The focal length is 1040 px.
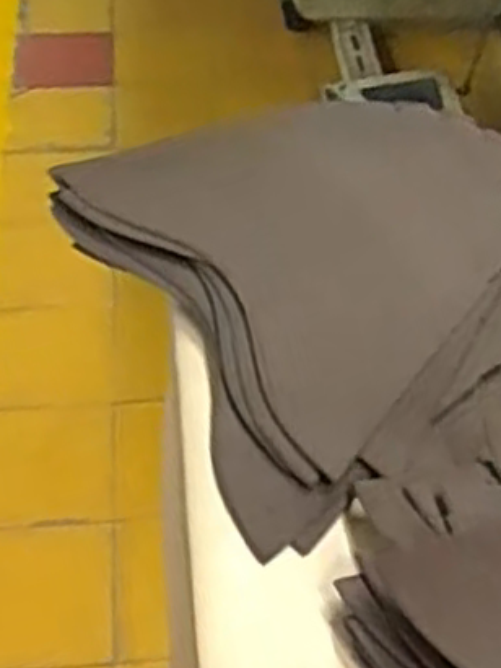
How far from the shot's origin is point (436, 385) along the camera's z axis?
519mm

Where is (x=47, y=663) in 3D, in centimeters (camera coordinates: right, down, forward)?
(-23.6, 38.4, 122.1)

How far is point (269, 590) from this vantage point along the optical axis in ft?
1.528

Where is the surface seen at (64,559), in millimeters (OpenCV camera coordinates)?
(-231, 279, 1298)

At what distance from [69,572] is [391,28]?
1.212m

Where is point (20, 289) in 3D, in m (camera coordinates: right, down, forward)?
(-0.350, -0.068, 1.589)

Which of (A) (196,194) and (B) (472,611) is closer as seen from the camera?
(B) (472,611)

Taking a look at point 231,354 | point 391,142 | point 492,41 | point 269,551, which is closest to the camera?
point 269,551

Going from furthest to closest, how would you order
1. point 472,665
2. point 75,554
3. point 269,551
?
point 75,554 → point 269,551 → point 472,665

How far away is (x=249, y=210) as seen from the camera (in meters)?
0.618

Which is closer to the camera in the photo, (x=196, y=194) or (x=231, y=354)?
(x=231, y=354)

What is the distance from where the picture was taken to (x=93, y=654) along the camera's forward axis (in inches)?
48.31

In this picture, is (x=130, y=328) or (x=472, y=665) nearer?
(x=472, y=665)

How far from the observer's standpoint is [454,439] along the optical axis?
499 millimetres

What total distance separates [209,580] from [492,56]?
160.5cm

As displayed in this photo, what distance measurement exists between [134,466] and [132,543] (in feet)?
0.643

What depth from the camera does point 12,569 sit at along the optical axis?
129.6 centimetres

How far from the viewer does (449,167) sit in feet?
1.961

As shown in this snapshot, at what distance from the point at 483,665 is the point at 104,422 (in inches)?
43.49

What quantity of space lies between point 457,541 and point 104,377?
3.585ft

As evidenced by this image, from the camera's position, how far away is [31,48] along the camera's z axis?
6.567 feet

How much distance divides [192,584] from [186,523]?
0.103ft

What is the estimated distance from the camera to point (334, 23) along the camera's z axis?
1.974 meters
